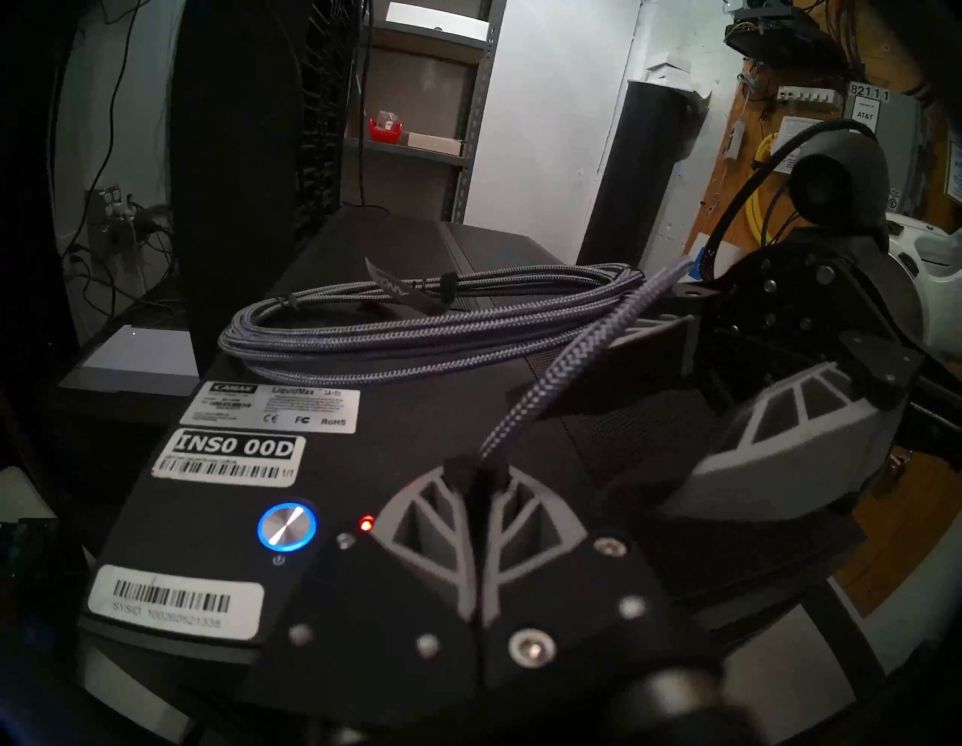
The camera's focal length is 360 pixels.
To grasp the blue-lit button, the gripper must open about two centimetres.
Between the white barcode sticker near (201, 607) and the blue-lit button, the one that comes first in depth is the white barcode sticker.
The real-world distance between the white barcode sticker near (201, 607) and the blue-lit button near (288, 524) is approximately three centimetres.
